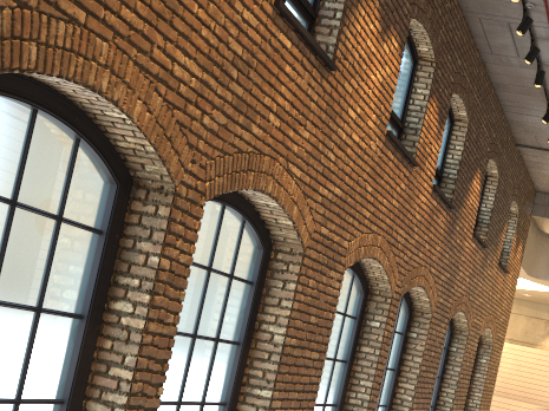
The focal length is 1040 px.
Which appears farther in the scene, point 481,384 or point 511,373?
point 511,373

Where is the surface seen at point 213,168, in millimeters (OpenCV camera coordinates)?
(-428, -255, 7570)

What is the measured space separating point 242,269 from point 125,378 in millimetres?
2617

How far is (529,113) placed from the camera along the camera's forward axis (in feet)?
60.0

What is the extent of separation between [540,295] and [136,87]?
1244 inches

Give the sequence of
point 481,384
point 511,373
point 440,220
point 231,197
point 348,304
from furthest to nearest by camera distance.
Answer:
1. point 511,373
2. point 481,384
3. point 440,220
4. point 348,304
5. point 231,197

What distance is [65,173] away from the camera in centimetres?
654

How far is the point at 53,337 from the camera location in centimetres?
668

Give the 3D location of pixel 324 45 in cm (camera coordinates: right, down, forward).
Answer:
(46, -143, 962)

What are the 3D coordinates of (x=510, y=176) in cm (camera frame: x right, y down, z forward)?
(473, -59, 2076)

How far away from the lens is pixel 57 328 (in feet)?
22.0

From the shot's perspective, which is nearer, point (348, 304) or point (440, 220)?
point (348, 304)

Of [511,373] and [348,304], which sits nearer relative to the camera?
[348,304]

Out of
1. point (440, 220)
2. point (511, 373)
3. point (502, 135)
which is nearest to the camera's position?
point (440, 220)

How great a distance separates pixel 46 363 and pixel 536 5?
8.79 metres

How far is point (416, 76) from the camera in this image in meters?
13.3

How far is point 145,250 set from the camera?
7.08 m

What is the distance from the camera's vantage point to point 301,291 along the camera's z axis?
9.87m

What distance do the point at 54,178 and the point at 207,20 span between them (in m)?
1.53

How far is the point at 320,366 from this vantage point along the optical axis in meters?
10.8

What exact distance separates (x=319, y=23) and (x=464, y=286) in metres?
9.40

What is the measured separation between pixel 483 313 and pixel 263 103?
13.7 m

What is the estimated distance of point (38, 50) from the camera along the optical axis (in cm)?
546
